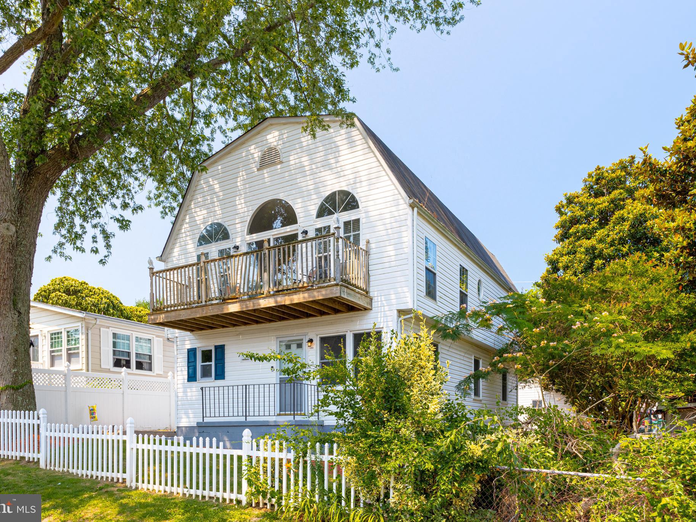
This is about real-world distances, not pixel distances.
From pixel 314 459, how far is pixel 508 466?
257cm

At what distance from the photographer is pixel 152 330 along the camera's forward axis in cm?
2219

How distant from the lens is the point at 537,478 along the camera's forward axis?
6352 millimetres

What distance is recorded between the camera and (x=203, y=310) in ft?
44.1

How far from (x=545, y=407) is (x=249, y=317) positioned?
8.15 meters

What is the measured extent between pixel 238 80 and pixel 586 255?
12686 millimetres

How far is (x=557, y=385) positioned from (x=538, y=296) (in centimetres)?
242

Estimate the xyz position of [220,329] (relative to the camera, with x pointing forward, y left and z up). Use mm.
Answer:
(14937, 3496, -1883)

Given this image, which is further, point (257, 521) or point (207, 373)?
point (207, 373)

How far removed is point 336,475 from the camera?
731cm

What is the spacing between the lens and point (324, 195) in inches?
555

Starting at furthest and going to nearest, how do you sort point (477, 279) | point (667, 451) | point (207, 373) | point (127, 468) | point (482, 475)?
point (477, 279), point (207, 373), point (127, 468), point (482, 475), point (667, 451)

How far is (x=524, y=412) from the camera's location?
7.62 m

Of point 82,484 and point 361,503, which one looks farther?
point 82,484

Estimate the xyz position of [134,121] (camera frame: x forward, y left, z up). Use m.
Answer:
(14.98, 5.88, 3.85)

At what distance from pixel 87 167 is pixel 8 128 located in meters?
2.33

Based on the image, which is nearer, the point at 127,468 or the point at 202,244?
the point at 127,468

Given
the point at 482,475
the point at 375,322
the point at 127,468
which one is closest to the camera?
the point at 482,475

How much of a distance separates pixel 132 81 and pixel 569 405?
587 inches

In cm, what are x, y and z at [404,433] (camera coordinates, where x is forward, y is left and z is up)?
(653, -67, -207)

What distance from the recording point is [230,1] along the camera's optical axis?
13484 mm

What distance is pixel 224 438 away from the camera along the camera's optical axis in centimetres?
1379

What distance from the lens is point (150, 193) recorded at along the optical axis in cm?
1745
